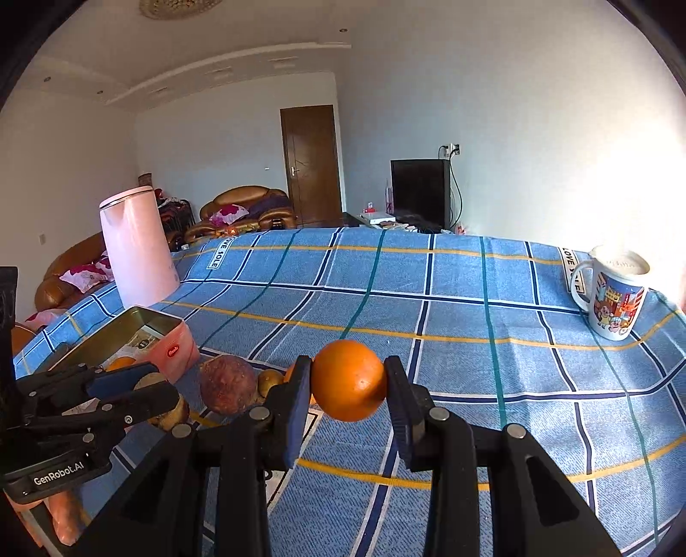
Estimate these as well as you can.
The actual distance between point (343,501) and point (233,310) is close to 0.9 feet.
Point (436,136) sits 5.1 feet from the camera.
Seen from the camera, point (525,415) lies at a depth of 0.5 feet.
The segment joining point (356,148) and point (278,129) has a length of 4.7 feet.
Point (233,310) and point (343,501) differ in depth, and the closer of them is point (343,501).
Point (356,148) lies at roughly 10.7 feet from the camera.
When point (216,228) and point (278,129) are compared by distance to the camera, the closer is point (216,228).
